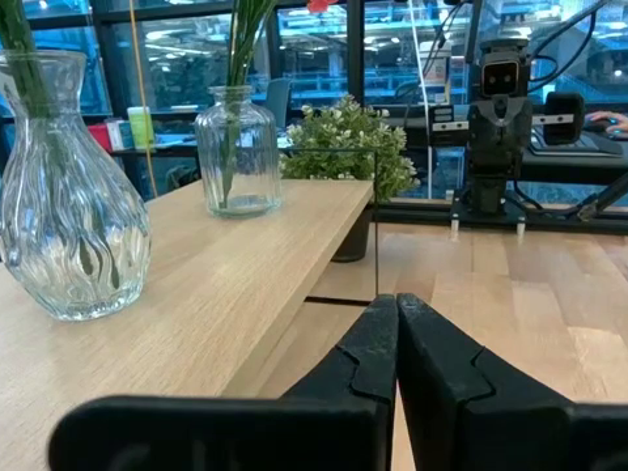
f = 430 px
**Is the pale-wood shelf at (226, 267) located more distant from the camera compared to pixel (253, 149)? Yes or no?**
no

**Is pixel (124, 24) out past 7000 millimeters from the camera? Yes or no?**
no

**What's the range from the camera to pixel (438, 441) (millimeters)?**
65

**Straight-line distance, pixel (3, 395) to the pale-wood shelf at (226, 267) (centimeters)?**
12

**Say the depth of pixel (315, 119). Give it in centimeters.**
56

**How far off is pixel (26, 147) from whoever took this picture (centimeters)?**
18

